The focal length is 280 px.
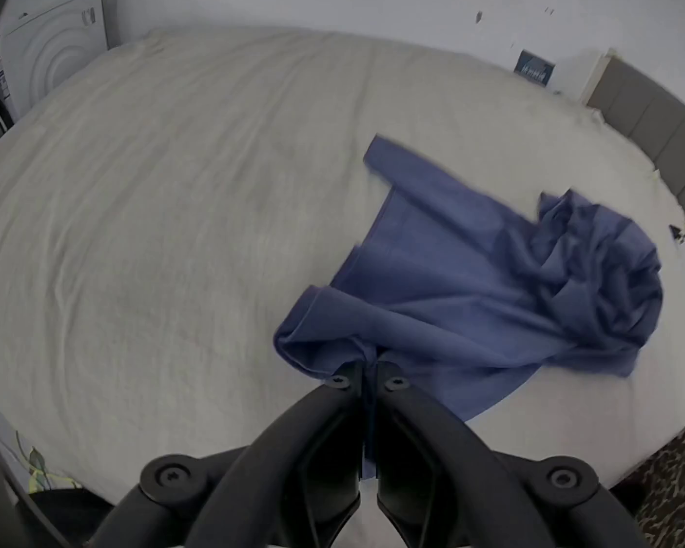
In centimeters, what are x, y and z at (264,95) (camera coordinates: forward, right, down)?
(33.6, -12.1, -25.5)

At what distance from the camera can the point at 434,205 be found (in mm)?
246

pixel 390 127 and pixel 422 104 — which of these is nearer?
pixel 390 127

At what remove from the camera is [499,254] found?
229 mm

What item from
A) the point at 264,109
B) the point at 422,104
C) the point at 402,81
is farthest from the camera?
the point at 402,81

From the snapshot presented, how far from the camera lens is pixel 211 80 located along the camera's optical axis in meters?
0.36

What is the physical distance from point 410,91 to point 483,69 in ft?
1.67

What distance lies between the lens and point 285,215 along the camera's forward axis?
22.9 cm

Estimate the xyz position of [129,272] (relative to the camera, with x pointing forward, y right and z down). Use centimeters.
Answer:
(18.5, -17.4, 0.4)

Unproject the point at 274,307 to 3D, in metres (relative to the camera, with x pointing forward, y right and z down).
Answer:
(0.189, -0.047, 0.024)

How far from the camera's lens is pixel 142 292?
0.590 feet

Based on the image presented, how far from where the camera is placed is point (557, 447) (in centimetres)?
14.7

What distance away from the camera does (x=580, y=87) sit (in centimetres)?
70.1

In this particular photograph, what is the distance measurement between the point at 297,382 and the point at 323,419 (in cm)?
9.7

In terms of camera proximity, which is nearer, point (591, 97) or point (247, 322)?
point (247, 322)

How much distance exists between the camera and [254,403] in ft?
0.51

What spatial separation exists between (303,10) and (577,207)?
1.08m

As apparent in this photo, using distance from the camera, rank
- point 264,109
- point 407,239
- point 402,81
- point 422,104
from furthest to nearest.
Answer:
point 402,81 > point 422,104 > point 264,109 > point 407,239

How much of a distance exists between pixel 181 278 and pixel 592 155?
2.496 feet

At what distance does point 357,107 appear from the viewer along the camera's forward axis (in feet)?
1.11

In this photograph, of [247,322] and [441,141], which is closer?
[247,322]

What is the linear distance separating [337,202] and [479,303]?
149 millimetres

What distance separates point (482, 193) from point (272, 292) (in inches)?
9.38
